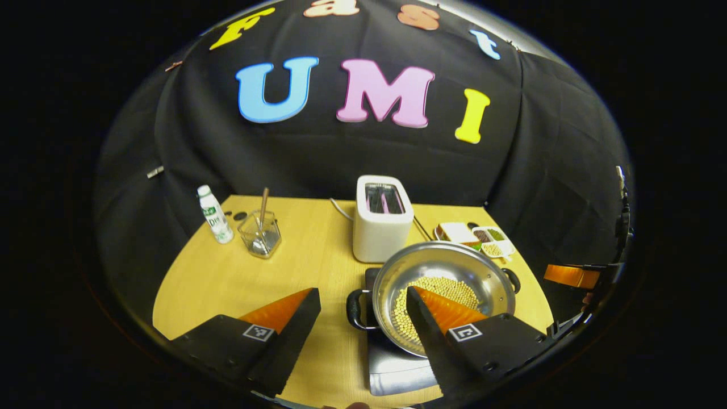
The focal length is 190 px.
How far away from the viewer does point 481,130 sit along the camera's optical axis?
2.177 feet

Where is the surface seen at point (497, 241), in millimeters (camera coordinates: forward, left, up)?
(483, -425, -123)

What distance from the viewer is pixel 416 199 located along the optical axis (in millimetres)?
884

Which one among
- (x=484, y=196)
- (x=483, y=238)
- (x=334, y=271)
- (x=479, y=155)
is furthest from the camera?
(x=484, y=196)

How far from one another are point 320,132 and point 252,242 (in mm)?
510

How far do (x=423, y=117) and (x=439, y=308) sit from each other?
0.742m

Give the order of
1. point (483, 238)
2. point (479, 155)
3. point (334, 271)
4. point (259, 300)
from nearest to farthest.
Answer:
1. point (259, 300)
2. point (334, 271)
3. point (483, 238)
4. point (479, 155)

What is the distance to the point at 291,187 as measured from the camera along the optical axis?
779 millimetres

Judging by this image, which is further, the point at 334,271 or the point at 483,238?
the point at 483,238

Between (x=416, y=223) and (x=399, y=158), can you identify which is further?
(x=399, y=158)

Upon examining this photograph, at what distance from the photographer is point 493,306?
246 mm

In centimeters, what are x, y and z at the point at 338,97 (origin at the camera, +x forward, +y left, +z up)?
(55.6, 10.8, 46.3)

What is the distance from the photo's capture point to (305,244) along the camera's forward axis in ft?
1.625

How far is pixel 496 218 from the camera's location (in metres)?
0.955

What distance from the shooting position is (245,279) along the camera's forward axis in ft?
1.154

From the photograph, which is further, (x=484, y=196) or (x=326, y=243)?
(x=484, y=196)

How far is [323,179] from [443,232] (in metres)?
0.544

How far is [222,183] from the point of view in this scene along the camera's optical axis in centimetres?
67.0

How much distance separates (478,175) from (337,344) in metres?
0.991

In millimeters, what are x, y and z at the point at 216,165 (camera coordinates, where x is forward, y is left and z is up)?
(611, 699, 227)

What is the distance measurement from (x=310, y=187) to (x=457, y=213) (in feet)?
2.079

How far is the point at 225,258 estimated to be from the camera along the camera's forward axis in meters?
0.391

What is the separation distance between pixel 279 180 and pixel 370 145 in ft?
1.421
